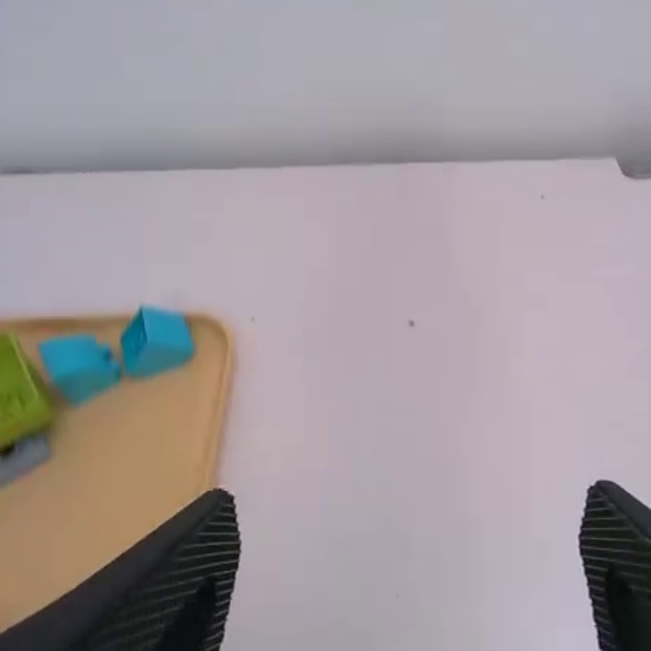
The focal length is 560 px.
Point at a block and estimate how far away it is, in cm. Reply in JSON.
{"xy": [156, 342], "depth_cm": 34.2}
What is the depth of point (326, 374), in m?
0.363
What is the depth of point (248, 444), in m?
0.332
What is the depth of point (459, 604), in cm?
27.8
